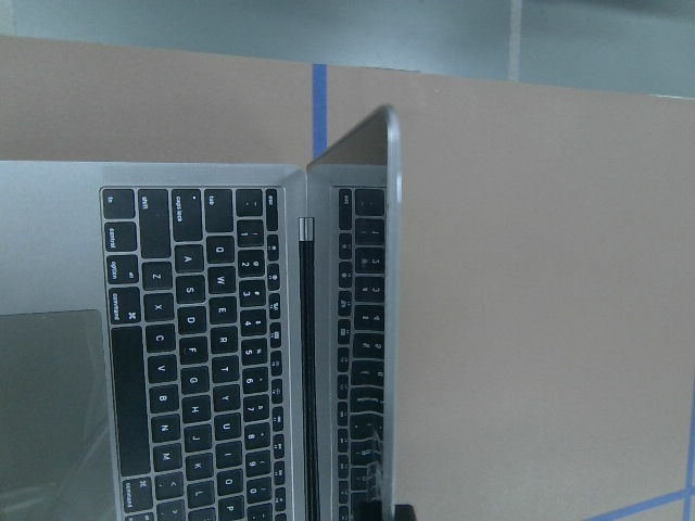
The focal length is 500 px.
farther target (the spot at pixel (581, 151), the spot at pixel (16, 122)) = spot at pixel (581, 151)
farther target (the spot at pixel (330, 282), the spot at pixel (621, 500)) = spot at pixel (621, 500)
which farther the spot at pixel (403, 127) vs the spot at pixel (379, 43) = spot at pixel (379, 43)
